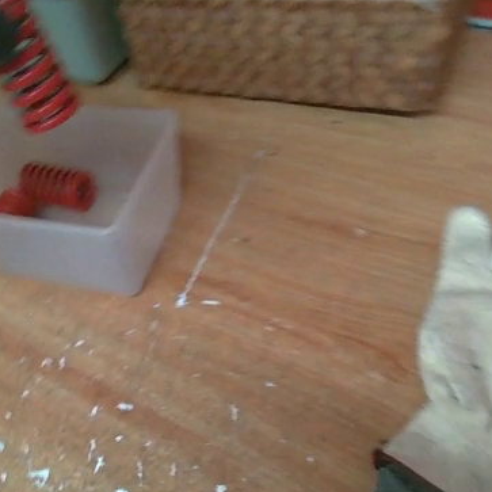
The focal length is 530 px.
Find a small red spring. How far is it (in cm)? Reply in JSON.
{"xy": [67, 187], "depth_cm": 38.2}
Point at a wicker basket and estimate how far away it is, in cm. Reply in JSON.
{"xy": [340, 52], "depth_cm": 37.4}
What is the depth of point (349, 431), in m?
0.273
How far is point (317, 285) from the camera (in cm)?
32.9
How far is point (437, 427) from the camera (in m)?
0.258
